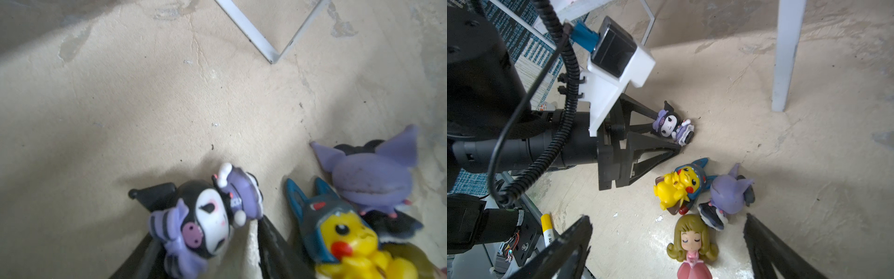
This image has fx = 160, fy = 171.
The black-purple eared toy at [670, 124] is located 14.2 cm from the end effector's fingertips.
To land the fingertips on the blonde girl at [692, 244], translate the gripper 2.5 cm to the right, 6.5 cm down and 2.9 cm forward.
